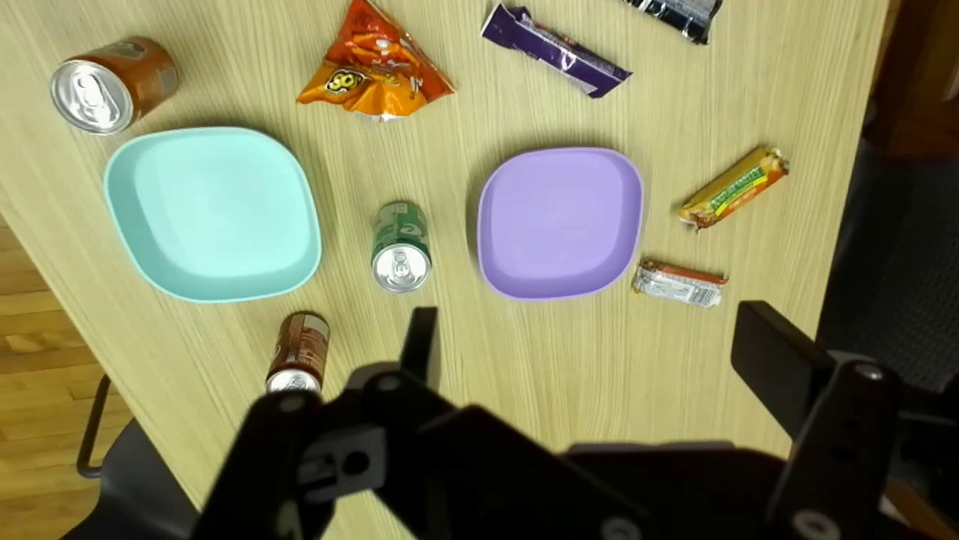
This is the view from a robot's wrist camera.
Depth estimate for the red-and-silver bar at <680, 284>, please.
a. 67.3 centimeters
b. 182.0 centimeters
c. 110.7 centimeters

a. 67.3 centimeters

Can you tell how far the green can at <401, 229> is from the camera?
a. 33.7 centimeters
b. 51.9 centimeters

b. 51.9 centimeters

What's the actual width across the purple plate at <561, 218>?
a. 88.1 centimeters
b. 8.4 centimeters
c. 18.4 centimeters
d. 40.2 centimeters

c. 18.4 centimeters

Can I get the width of the yellow-wrapped bar at <733, 187>?
a. 3.1 centimeters
b. 4.4 centimeters

b. 4.4 centimeters

For the yellow-wrapped bar at <733, 187> and the orange snack bag, which is farther from the camera?
a. the orange snack bag
b. the yellow-wrapped bar

b. the yellow-wrapped bar

What's the turquoise plate at <214, 211>'s width?
a. 18.4 centimeters
b. 29.8 centimeters

a. 18.4 centimeters

What's the depth of the turquoise plate at <214, 211> in this frame?
a. 55.8 centimeters
b. 193.0 centimeters
c. 103.8 centimeters
d. 359.0 centimeters

a. 55.8 centimeters

nearer the camera? the purple plate at <561, 218> or the purple-wrapped bar at <556, 50>
a. the purple-wrapped bar
b. the purple plate

a. the purple-wrapped bar

